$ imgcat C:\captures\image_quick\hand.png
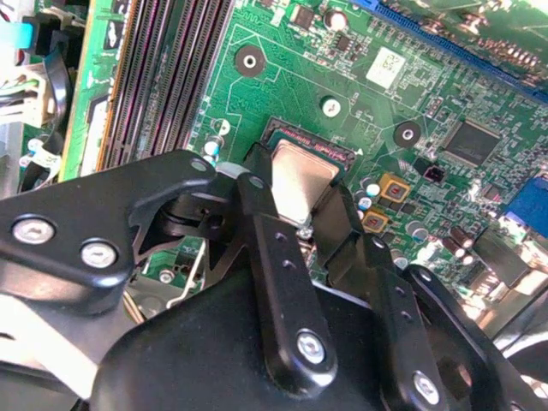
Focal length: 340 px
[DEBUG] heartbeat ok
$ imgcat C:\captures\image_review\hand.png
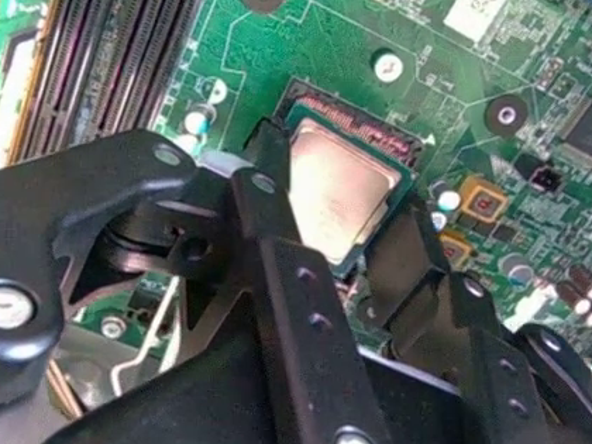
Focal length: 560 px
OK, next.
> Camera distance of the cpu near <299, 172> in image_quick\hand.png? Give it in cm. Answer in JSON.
{"answer_cm": 15.2}
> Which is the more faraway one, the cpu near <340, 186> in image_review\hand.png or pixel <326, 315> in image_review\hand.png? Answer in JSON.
{"answer": "cpu near <340, 186> in image_review\\hand.png"}
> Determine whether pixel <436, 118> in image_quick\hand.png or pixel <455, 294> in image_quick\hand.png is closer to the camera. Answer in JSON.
{"answer": "pixel <436, 118> in image_quick\\hand.png"}
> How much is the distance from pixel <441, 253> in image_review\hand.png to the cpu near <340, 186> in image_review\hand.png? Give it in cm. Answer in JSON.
{"answer_cm": 3.4}
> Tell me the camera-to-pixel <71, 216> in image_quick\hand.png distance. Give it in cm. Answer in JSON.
{"answer_cm": 7.0}
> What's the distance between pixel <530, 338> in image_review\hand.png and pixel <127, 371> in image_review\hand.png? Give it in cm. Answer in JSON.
{"answer_cm": 14.3}
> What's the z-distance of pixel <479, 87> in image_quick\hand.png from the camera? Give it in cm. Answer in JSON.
{"answer_cm": 14.2}
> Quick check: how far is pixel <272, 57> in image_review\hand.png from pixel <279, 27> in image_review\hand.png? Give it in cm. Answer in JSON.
{"answer_cm": 0.8}
